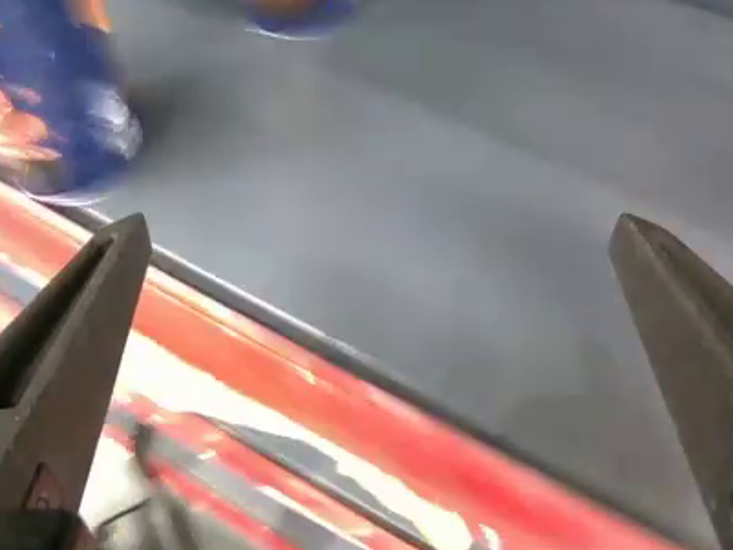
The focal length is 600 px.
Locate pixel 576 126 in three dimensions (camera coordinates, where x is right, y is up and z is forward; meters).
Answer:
(0.107, 0.077, 0.315)

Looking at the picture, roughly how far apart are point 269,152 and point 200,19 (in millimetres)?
109

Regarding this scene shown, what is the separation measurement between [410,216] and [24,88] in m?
0.163

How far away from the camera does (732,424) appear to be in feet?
0.286

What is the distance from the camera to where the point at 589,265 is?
0.893 feet

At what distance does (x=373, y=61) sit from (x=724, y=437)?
11.03 inches

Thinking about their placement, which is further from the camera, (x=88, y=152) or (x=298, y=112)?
(x=298, y=112)

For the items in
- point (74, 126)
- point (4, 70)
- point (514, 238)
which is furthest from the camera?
point (514, 238)

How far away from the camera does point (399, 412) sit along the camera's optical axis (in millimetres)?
235

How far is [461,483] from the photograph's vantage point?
23.1 cm

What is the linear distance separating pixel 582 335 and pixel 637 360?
0.023 m

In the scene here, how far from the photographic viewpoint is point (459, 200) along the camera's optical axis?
284mm

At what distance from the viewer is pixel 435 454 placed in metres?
0.233

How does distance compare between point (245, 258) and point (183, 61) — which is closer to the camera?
point (245, 258)

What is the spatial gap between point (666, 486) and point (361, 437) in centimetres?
11.2

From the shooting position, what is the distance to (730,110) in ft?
1.093

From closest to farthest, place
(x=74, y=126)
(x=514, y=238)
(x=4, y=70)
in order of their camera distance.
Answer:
(x=4, y=70), (x=74, y=126), (x=514, y=238)

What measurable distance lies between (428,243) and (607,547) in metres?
0.134

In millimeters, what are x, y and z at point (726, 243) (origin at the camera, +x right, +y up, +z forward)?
(165, 15, 286)

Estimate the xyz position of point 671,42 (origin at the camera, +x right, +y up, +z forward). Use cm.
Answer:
(17.8, 13.6, 35.8)

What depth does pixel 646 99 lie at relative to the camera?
0.331m

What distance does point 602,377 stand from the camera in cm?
24.6

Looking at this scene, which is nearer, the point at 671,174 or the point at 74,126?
the point at 74,126
